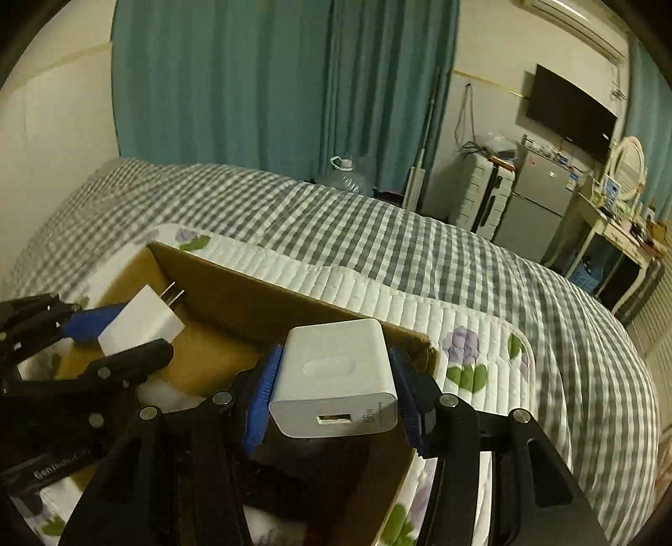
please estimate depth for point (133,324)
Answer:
11.5 cm
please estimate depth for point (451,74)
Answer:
122.2 cm
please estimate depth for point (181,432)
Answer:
6.2 cm
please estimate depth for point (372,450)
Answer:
15.7 cm
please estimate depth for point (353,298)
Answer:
27.0 cm
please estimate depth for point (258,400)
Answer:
8.0 cm
